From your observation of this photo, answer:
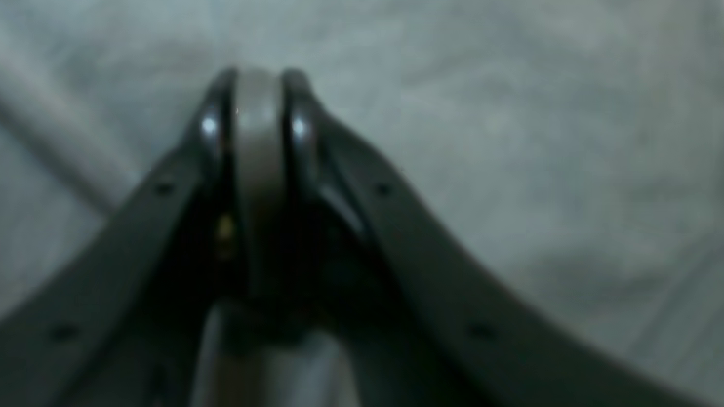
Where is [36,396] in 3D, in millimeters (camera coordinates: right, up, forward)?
(-30, -18, 47)

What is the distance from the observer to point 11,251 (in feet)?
0.41

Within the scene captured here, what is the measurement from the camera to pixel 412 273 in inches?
2.75

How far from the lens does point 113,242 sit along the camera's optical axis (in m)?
0.07

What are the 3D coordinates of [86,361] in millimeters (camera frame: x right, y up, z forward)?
(-27, -16, 51)

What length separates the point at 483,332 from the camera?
0.06 metres

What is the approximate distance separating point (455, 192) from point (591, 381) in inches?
4.43

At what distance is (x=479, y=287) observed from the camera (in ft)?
0.23

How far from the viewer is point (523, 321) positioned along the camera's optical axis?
0.07m

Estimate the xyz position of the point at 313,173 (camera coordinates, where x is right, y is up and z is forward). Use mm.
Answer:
(-9, 5, 94)

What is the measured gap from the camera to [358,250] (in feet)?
0.27

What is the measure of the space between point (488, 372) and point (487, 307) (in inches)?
0.42

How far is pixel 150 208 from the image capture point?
7.7 centimetres

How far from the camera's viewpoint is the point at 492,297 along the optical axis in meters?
0.07
